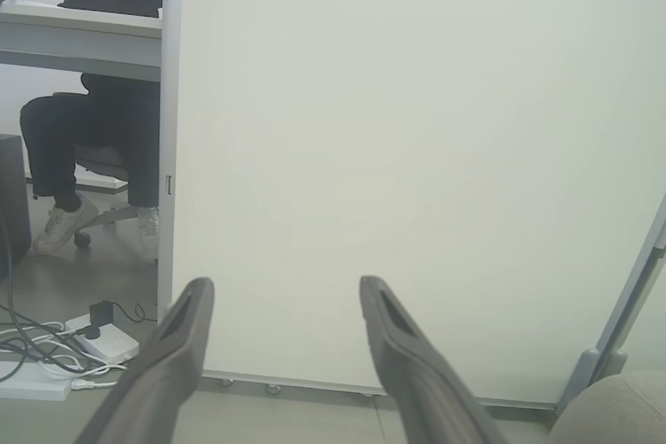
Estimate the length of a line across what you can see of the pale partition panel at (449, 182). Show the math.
Actual size ≈ 95.3 cm
Endpoints: (177, 172), (665, 190)
Apparent size = √((665 - 177)² + (190 - 172)²) = 488 px
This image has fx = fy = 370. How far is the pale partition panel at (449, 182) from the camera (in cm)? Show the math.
Distance from the camera = focal length × actual size / apparent size = 370 × 95.3 / 488 = 72.3 cm
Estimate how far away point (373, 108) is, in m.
0.635
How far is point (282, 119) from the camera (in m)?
0.640
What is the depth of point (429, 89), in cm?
62.4
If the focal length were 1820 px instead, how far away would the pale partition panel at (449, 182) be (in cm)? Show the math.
Distance from the camera = focal length × actual size / apparent size = 1820 × 95.3 / 488 = 355.4 cm
